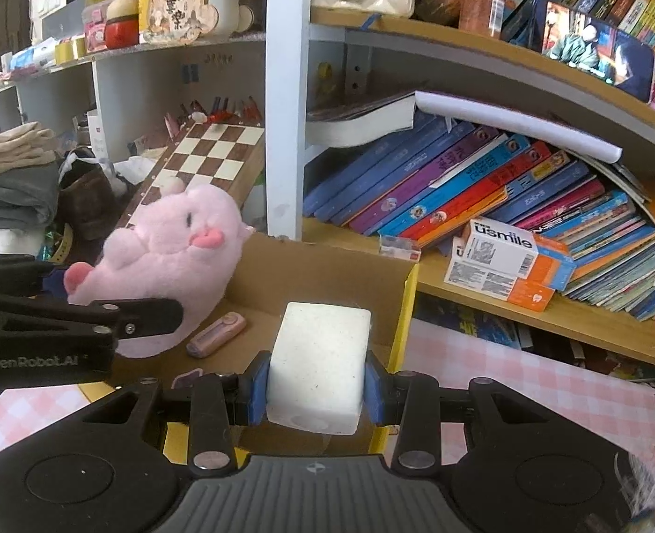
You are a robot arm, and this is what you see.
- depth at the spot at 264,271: 0.369 metres
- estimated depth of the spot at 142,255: 0.157 metres
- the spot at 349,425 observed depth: 0.120 metres
